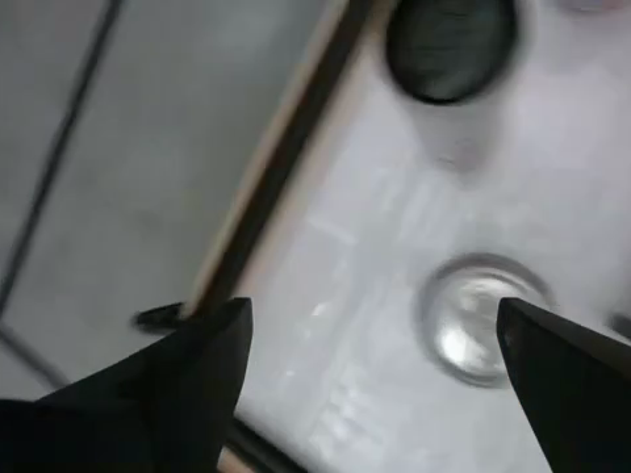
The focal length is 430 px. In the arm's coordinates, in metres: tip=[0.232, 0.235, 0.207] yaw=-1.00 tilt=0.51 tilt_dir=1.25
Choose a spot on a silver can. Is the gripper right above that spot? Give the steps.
Silver can: pixel (480, 319)
Where the gripper would land: (445, 278)
Offset right in the image ~ 0.024 m
Offset up in the image ~ -0.029 m
Image right, in the arm's axes = (cos(yaw), sin(yaw)) = (cos(-1.00), sin(-1.00)) = (0.540, -0.841)
Image up, in the arm's axes = (-sin(yaw), cos(yaw)) = (0.841, 0.540)
Move = offset right * image right + offset up * image up = 0.024 * (0.540, -0.841) + (-0.029) * (0.841, 0.540) = (-0.011, -0.036) m
New position = tip + move = (0.232, 0.235) + (-0.011, -0.036) = (0.221, 0.199) m
Length of the move = sqrt((-0.011)**2 + (-0.036)**2) = 0.038 m
Lined up (within 0.02 m)? 0.038 >= 0.02, so no
